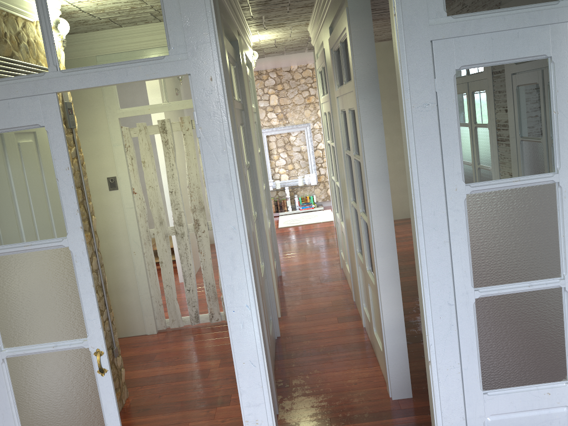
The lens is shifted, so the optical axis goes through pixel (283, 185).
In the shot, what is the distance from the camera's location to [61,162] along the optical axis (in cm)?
191

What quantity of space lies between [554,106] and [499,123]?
0.70 feet

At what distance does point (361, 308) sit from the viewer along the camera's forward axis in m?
4.45

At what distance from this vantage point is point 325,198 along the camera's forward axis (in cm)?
1046

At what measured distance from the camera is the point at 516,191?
1940 millimetres

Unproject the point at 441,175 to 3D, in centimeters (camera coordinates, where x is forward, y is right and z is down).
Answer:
(191, 61, -4)

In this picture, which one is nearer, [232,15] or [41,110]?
[41,110]

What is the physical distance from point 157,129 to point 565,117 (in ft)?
12.1

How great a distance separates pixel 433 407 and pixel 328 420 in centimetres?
131

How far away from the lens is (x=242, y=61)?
4621 mm

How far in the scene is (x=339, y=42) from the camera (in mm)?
3621

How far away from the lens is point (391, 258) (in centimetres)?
319

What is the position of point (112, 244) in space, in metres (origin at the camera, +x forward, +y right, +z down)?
(4.86, -1.69, 0.58)

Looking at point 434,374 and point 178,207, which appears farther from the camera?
point 178,207

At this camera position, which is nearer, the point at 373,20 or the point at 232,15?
the point at 232,15

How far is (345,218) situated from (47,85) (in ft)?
11.3

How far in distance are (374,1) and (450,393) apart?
3.94 metres

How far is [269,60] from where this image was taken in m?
8.65

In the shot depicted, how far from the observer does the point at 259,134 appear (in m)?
6.01

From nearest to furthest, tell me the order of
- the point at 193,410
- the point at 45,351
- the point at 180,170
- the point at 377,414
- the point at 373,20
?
the point at 45,351
the point at 377,414
the point at 193,410
the point at 373,20
the point at 180,170

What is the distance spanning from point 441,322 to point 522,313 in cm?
34

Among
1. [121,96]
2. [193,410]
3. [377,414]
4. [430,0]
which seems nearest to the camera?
[430,0]

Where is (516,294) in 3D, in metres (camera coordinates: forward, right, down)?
(2.00, 0.95, 0.44)
